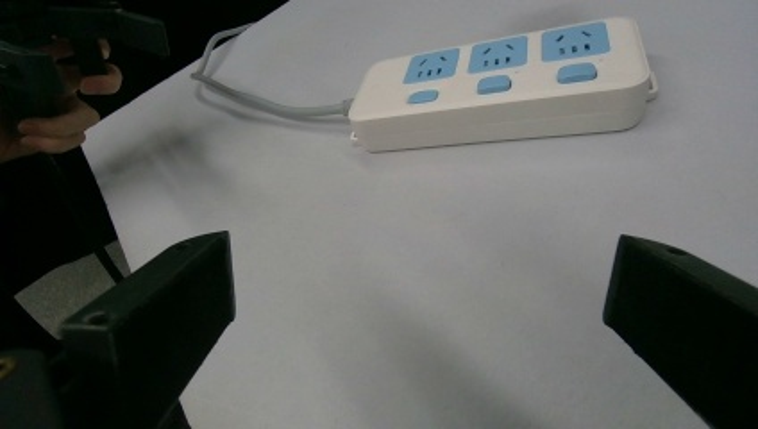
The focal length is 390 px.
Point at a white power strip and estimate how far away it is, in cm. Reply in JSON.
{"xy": [556, 81], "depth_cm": 19.7}
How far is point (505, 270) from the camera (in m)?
0.17
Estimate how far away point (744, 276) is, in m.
0.14
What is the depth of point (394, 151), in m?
0.25
